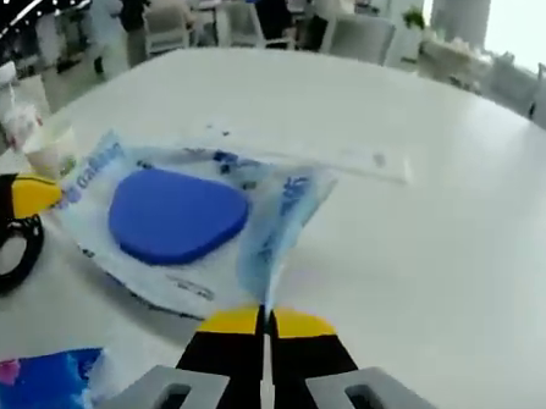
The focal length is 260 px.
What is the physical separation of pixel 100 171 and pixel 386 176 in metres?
0.287

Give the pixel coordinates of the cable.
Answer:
(10, 254)

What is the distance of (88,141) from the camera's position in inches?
12.83

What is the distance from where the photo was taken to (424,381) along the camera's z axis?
12.0 centimetres

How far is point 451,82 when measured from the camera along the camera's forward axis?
192.7 centimetres

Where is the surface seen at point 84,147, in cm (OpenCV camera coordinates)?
(-28.8, -8.6, 31.4)

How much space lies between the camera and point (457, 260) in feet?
0.615

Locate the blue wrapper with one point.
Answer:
(39,401)

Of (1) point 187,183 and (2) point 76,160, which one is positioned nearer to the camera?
(1) point 187,183

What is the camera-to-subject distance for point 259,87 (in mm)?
458

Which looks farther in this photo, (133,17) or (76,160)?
(133,17)

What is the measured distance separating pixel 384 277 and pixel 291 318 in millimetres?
117

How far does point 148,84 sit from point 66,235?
1.456ft

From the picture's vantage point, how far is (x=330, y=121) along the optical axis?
36.0cm

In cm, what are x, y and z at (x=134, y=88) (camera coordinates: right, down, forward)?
(-31.9, -26.7, 49.4)

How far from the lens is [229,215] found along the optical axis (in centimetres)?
16.3

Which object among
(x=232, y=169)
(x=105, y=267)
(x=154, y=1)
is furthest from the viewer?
(x=154, y=1)

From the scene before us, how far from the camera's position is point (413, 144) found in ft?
1.064

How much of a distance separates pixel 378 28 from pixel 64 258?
1528mm
